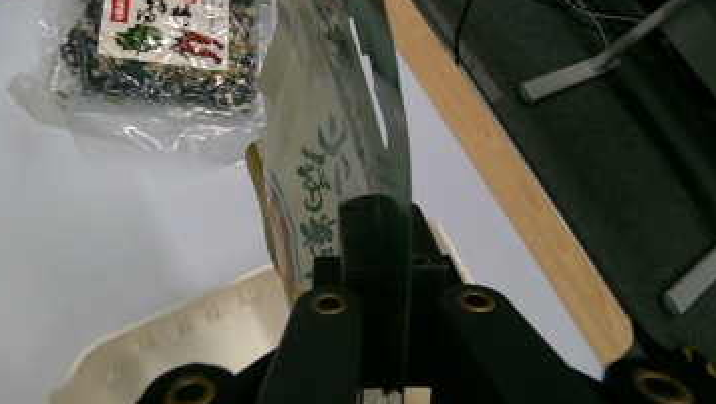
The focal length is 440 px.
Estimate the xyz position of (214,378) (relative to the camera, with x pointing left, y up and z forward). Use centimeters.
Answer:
(1.9, -2.4, 5.7)

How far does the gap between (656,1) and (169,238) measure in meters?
2.155

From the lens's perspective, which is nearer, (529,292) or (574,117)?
(529,292)

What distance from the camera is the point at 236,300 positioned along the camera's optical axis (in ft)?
0.994

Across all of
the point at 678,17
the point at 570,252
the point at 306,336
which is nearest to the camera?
the point at 306,336

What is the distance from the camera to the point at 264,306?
0.317m

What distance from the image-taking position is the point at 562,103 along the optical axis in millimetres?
1507

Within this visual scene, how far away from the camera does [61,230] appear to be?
0.293m

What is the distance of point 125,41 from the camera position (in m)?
0.336

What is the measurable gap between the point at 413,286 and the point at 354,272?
1.0 cm

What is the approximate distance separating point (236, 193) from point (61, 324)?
0.480 feet

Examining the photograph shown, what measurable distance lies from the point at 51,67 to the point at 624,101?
5.836ft

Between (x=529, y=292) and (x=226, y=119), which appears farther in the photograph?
(x=529, y=292)

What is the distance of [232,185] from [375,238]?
0.910ft

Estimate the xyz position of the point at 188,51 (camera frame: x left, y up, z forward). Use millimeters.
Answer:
(141, 125, 354)

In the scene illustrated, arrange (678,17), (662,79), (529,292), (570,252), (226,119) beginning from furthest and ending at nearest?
(662,79)
(678,17)
(570,252)
(529,292)
(226,119)

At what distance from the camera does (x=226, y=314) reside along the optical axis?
305 mm

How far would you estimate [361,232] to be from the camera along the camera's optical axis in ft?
0.293

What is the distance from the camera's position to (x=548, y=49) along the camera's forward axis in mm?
1581

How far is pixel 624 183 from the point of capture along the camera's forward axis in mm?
1470

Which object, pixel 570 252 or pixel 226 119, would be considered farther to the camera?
pixel 570 252

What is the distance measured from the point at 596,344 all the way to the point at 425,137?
25.9 centimetres

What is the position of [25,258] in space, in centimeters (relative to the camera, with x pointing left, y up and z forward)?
(22.3, -3.8, 28.0)
